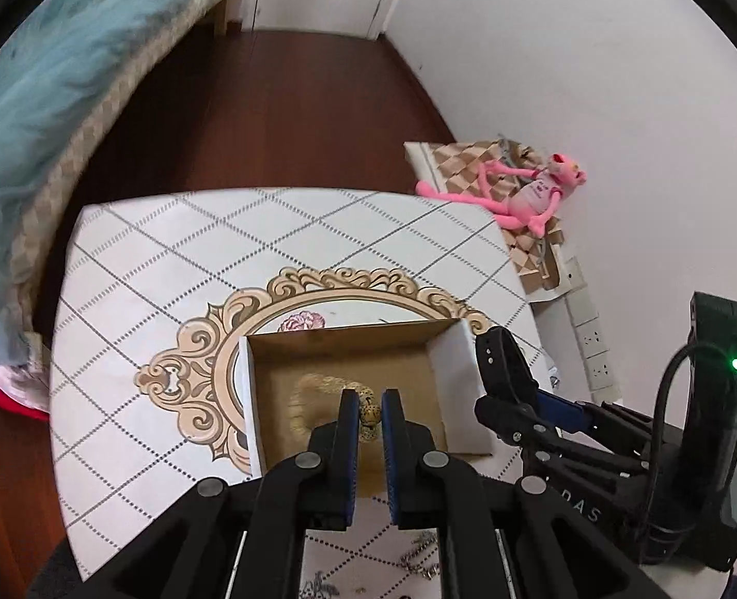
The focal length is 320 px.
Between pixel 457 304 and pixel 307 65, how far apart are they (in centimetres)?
160.5

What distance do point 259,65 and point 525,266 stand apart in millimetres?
1531

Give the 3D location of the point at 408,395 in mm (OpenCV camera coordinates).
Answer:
(38, 91, 289)

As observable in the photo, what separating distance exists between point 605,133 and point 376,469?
865 millimetres

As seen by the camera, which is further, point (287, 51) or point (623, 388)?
point (287, 51)

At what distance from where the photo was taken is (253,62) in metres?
1.216

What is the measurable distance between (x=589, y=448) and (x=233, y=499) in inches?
5.79

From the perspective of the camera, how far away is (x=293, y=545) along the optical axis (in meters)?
0.047

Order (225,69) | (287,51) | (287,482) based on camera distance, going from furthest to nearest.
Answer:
1. (287,51)
2. (225,69)
3. (287,482)

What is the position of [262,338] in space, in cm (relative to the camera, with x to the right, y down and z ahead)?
(-7.4, 2.7, 21.3)

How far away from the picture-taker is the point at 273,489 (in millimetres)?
62

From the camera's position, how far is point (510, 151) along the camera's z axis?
2.700 ft

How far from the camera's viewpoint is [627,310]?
563mm

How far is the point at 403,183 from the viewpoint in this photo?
3.538 ft

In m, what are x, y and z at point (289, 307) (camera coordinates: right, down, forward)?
(-0.075, 0.008, 0.295)

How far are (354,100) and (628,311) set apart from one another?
1337mm

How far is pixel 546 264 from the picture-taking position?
77.0 centimetres

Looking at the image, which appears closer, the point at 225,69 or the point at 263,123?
the point at 263,123

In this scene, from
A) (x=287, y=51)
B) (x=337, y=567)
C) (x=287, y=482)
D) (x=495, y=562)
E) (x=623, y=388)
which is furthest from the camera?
(x=287, y=51)

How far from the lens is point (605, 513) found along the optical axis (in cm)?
7.1

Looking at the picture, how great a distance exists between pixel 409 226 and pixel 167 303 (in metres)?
0.286

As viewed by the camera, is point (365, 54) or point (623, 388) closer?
point (623, 388)

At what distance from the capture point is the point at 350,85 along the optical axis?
1.299 m
